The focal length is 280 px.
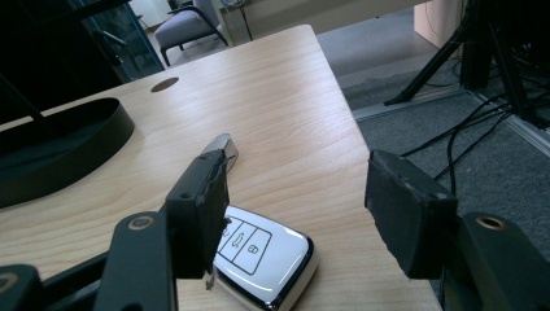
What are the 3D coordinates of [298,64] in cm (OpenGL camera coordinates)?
(3.0, 11.2, -34.7)

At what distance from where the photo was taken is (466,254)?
6.2cm

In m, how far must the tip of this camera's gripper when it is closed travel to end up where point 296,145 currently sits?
0.107

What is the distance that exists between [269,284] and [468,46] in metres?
1.423

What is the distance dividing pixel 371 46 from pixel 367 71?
0.409 metres

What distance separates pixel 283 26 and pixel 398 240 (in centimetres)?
150.1

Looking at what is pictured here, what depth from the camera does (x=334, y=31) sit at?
7.971ft

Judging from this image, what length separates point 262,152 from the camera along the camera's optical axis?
0.738 ft

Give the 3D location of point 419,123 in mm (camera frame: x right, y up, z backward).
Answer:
(608, 132, -1177)

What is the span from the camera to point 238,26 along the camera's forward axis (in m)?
1.400

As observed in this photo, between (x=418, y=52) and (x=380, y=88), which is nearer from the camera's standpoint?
(x=380, y=88)

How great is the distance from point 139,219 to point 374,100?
58.48 inches

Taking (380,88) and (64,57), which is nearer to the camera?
(64,57)

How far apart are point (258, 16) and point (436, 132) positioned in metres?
0.976

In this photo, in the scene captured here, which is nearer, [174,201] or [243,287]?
[174,201]

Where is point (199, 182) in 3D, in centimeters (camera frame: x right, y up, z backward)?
(-2.1, -0.7, -7.8)

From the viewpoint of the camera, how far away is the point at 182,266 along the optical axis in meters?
0.074

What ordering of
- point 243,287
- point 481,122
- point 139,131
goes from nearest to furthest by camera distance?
point 243,287 < point 139,131 < point 481,122

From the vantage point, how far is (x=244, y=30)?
1413 mm

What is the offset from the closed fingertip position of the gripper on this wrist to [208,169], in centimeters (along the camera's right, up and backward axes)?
(-2.9, 0.2, 2.7)

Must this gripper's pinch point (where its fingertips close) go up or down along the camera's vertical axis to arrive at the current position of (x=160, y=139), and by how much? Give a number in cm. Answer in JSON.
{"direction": "up", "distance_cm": 2.4}

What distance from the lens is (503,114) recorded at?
1.063 m

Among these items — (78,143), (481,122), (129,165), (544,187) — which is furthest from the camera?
(481,122)

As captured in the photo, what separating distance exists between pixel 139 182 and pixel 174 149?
0.045 m

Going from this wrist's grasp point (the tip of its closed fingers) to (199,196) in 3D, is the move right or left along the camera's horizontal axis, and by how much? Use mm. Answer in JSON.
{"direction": "left", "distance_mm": 28}

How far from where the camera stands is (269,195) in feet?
0.610

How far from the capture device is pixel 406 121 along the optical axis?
121.8 cm
